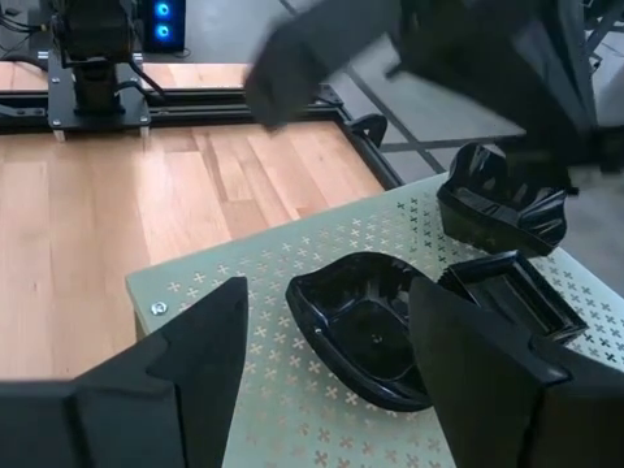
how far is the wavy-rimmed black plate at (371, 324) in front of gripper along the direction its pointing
112 millimetres
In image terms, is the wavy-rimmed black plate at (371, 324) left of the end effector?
no
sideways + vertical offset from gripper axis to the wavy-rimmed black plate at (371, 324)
right 38 millimetres, down 79 millimetres
